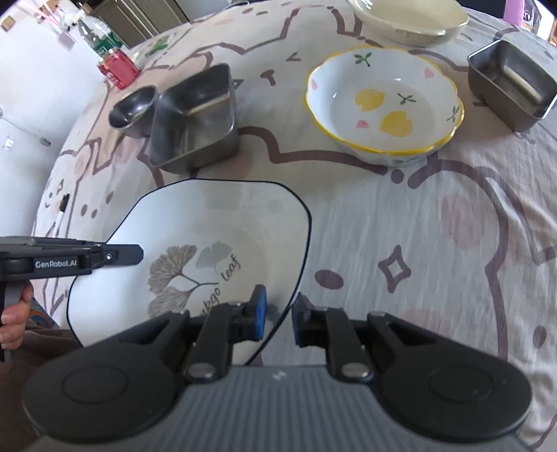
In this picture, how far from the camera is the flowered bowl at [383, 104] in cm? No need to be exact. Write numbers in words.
Twenty-three centimetres

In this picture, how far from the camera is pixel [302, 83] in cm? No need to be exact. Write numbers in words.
Twenty-eight centimetres

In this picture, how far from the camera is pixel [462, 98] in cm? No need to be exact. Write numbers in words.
Twenty-one centimetres

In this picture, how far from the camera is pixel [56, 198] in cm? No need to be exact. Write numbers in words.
Forty-one centimetres

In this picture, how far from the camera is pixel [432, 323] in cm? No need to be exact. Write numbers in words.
Eighteen centimetres

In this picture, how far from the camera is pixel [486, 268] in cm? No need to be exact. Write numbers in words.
Seventeen centimetres

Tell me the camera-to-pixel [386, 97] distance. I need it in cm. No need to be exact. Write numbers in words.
Twenty-three centimetres

